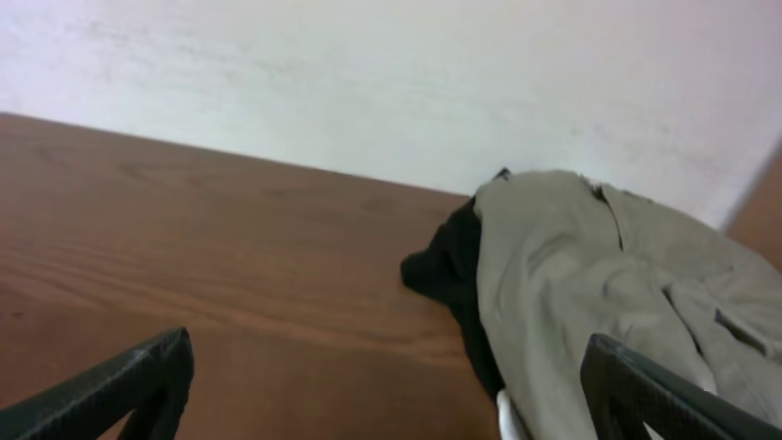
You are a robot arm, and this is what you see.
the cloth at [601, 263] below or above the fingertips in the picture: above
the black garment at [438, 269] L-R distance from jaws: right 2.0 inches
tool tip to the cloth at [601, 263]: 12.2 inches
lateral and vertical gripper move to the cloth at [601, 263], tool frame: right 7.3 inches / down 4.2 inches
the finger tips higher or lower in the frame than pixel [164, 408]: higher
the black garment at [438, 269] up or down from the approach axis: down
